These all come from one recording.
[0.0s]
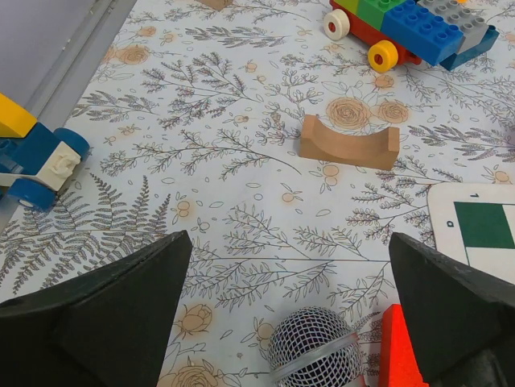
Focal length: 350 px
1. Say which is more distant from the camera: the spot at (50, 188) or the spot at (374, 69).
The spot at (374, 69).
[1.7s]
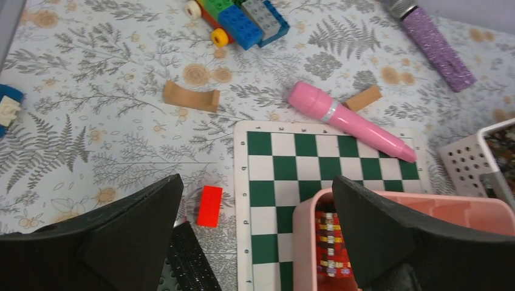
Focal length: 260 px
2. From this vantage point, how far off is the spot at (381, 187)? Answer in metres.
0.42 meters.
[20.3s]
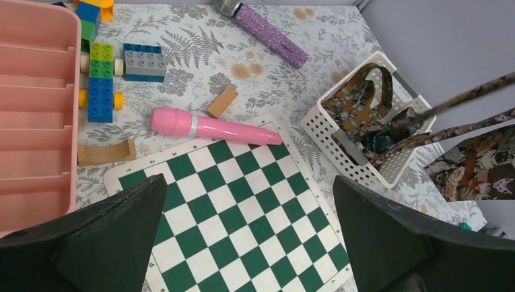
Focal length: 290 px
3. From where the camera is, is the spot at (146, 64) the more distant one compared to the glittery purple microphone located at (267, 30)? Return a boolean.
False
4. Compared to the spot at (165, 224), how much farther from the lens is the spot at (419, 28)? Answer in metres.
0.38 meters.
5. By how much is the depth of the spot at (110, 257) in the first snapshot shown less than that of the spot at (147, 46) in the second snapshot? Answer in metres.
0.14 meters.
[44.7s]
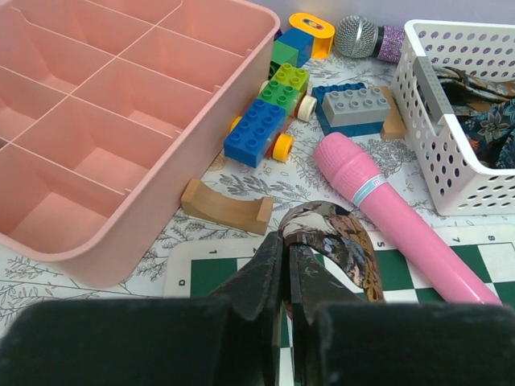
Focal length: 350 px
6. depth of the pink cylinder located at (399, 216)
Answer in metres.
0.28 meters.
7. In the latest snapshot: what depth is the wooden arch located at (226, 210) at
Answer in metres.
0.31 meters.
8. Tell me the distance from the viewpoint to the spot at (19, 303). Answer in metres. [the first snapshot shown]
0.08 meters.
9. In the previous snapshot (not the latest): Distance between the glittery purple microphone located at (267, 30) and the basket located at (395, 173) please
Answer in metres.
0.39 meters.
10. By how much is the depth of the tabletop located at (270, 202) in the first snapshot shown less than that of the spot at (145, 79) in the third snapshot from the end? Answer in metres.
0.12 meters.
